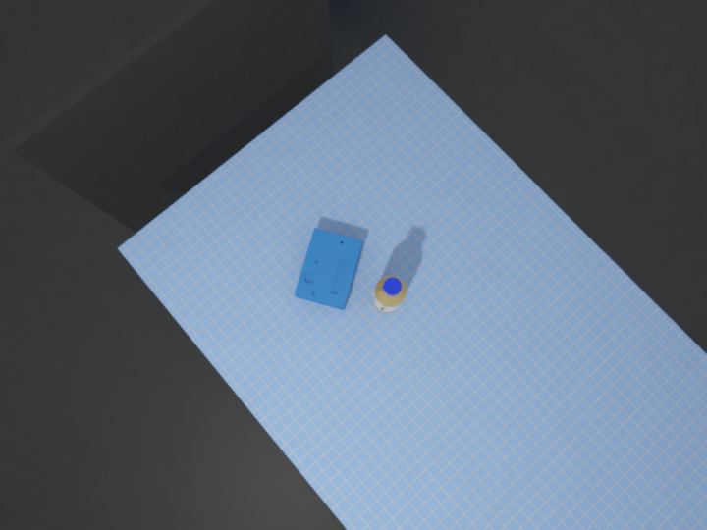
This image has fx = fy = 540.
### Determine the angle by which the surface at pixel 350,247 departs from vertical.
90 deg

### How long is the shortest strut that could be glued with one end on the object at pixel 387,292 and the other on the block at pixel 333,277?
4.5 cm

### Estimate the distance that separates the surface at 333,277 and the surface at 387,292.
15.2 cm

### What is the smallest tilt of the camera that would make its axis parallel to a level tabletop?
78 deg

